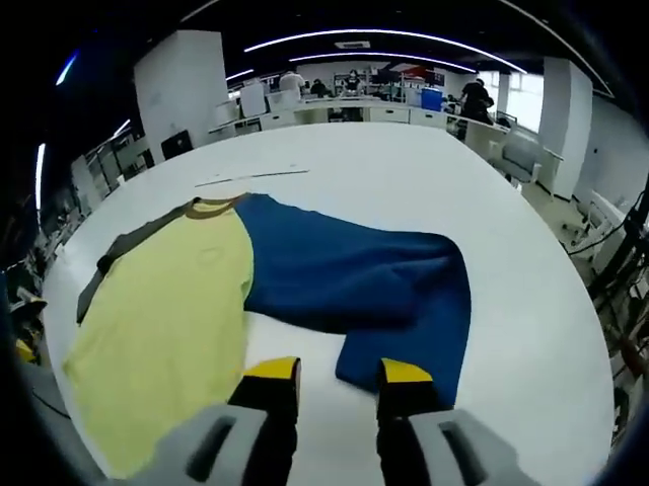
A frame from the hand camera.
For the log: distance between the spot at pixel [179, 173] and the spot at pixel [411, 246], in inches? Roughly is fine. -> 30 in.
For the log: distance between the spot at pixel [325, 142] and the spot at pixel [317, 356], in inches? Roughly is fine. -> 23 in.
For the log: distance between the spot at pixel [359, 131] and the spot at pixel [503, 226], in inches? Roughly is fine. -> 23 in.
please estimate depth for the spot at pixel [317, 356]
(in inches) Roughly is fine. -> 6 in.
